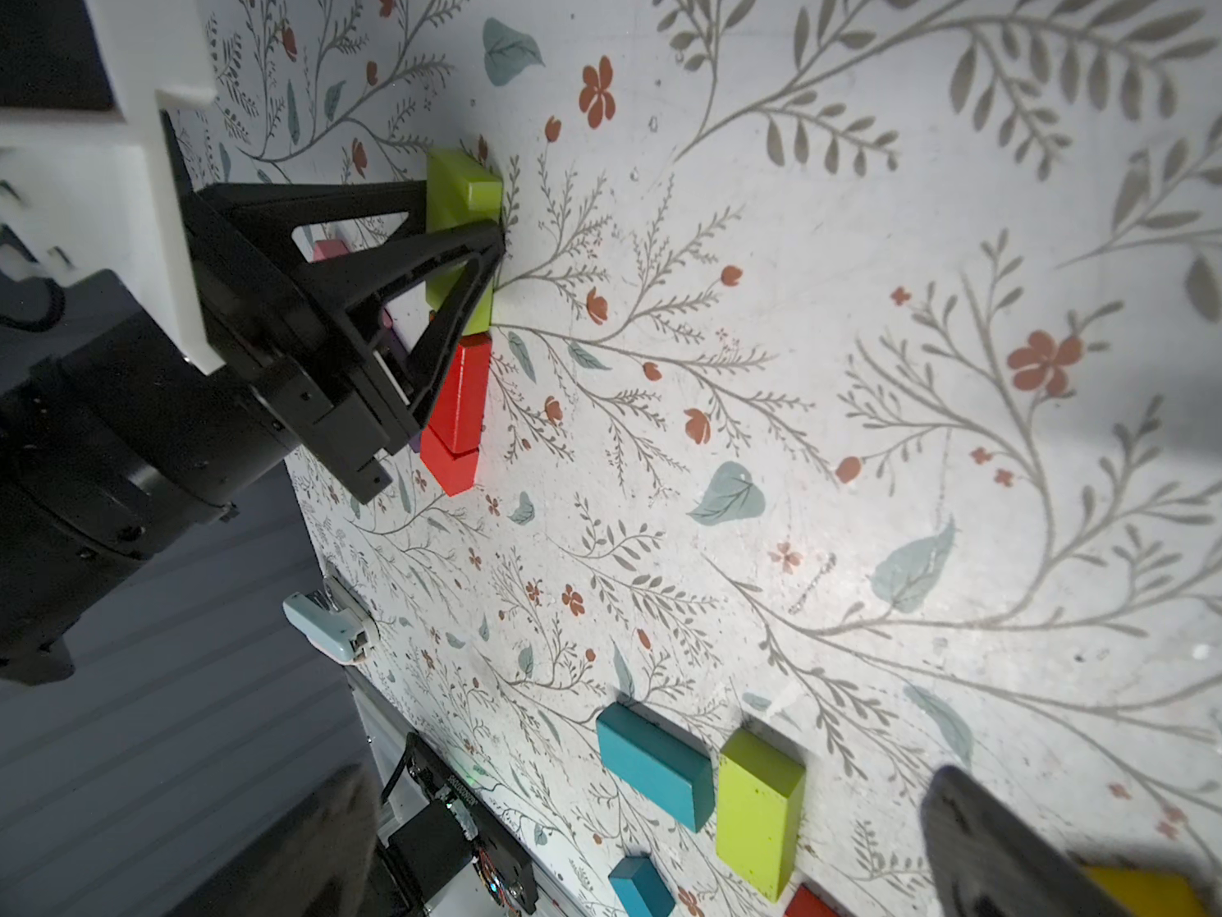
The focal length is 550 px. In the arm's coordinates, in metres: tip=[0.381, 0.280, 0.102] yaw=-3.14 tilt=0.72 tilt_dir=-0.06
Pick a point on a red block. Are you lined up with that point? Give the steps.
Red block: pixel (471, 390)
Where the gripper would land if lowered vertically: (873, 563)
Gap right in the picture ~ -0.189 m
Gap up in the picture ~ 0.014 m
Picture right, in the arm's axes = (cos(yaw), sin(yaw)) = (cos(-3.14), sin(-3.14)) = (-1.000, -0.002)
Picture up, in the arm's axes = (-sin(yaw), cos(yaw)) = (0.002, -1.000)
Move = gap right * picture right + gap up * picture up = -0.189 * (-1.000, -0.002) + 0.014 * (0.002, -1.000) = (0.189, -0.014) m
New position = tip + move = (0.381, 0.280) + (0.189, -0.014) = (0.570, 0.266) m
Distance to move = sqrt(0.189**2 + (-0.014)**2) = 0.190 m
Lined up (within 0.02 m)? 0.190 >= 0.02, so no
